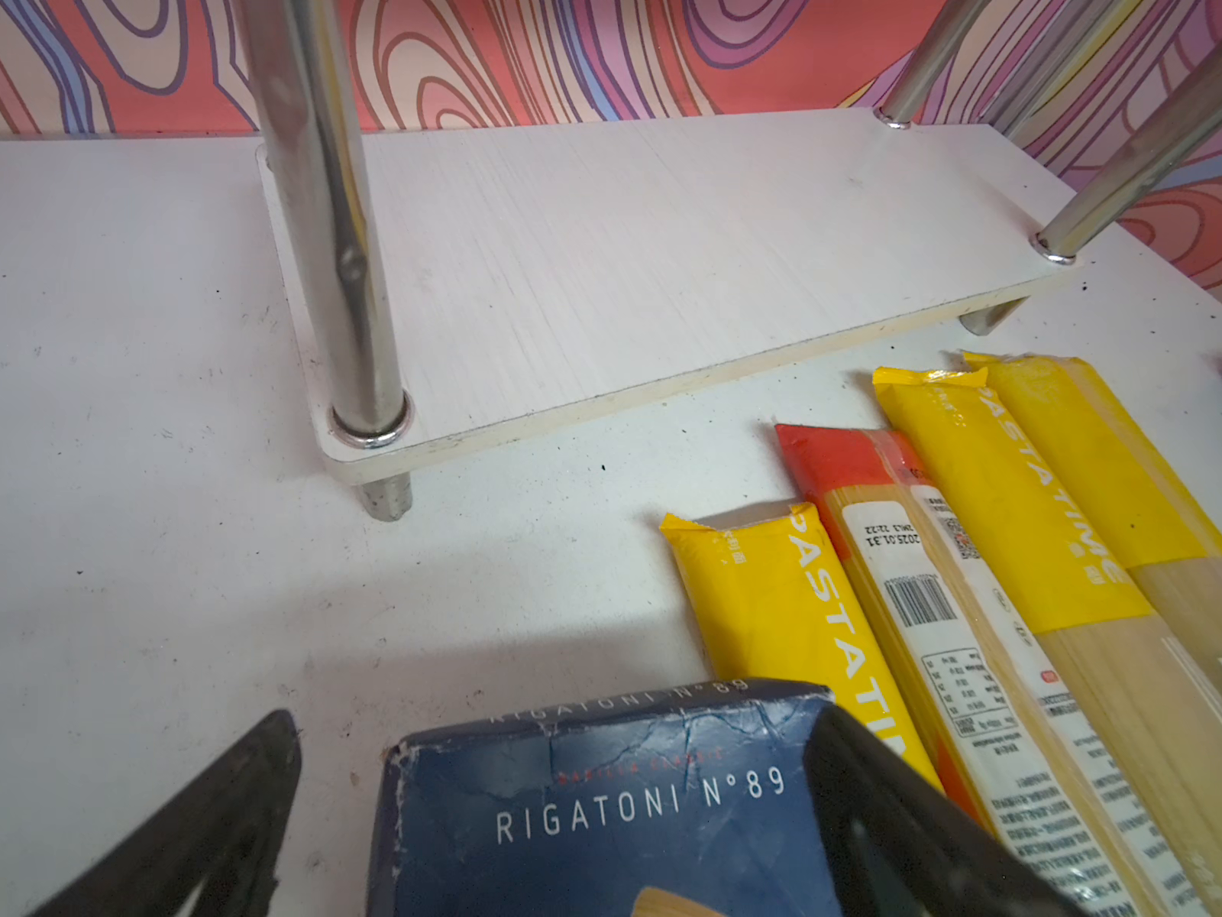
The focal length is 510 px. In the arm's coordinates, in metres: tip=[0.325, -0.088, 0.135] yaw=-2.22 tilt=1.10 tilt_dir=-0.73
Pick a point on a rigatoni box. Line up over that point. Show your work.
Rigatoni box: pixel (604, 811)
Going straight down, the gripper lands at: (511, 777)
Offset right in the image: about 0.027 m
Offset up in the image: about -0.007 m
Image right, in the arm's axes = (cos(yaw), sin(yaw)) = (cos(-2.22), sin(-2.22)) = (-0.605, -0.797)
Image up, in the arm's axes = (-sin(yaw), cos(yaw)) = (0.797, -0.605)
Move = offset right * image right + offset up * image up = 0.027 * (-0.605, -0.797) + (-0.007) * (0.797, -0.605) = (-0.022, -0.017) m
Target = tip + move = (0.325, -0.088) + (-0.022, -0.017) = (0.303, -0.105) m
Length of the move = sqrt((-0.022)^2 + (-0.017)^2) = 0.028 m
Lined up already (within 0.02 m)? 0.028 >= 0.02, so no
